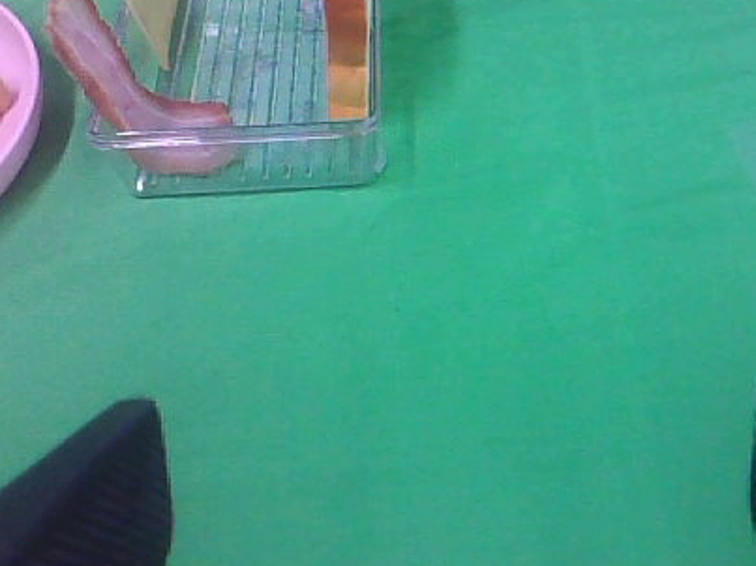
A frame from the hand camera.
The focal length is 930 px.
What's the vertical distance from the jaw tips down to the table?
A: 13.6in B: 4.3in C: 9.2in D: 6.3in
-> C
